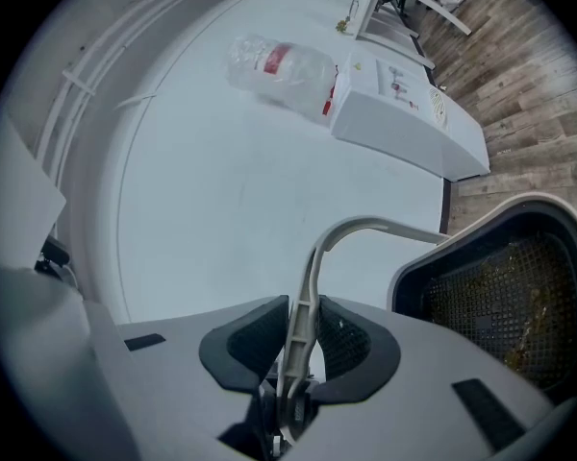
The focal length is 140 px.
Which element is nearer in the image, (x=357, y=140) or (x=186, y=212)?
(x=357, y=140)

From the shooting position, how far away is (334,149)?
1.964ft

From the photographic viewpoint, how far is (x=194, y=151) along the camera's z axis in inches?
24.93

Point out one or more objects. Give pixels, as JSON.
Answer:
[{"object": "bin", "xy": [497, 300]}, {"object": "handle", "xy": [310, 280]}]

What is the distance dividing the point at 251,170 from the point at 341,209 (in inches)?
17.58

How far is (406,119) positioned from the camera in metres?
0.331

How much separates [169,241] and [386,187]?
3.738ft

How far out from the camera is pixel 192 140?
63.0 cm

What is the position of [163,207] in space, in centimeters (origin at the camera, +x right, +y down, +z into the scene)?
(-67.9, -11.7, 66.2)

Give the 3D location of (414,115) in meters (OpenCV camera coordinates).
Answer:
(0.412, -0.381, 0.298)

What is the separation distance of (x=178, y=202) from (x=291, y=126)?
681 millimetres

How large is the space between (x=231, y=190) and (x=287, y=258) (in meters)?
0.400

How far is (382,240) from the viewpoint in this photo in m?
0.619

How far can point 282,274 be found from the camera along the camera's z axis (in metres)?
0.644

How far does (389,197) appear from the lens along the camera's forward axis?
0.601 m

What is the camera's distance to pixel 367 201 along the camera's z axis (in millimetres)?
610
